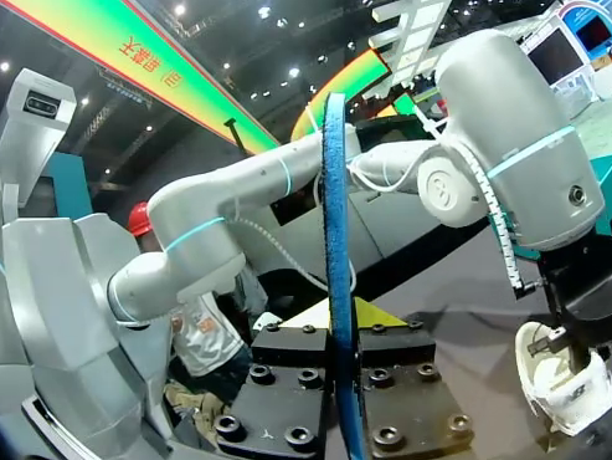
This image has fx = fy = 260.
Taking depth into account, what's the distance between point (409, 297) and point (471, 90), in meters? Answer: Estimated: 0.782 m.
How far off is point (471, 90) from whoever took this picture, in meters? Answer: It's roughly 0.151 m from the lens.
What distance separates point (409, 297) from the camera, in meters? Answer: I'd say 0.821 m.
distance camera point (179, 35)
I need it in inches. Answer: About 149.5 in from the camera.
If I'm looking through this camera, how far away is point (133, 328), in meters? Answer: Somewhere near 0.440 m.
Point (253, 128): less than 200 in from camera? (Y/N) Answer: N
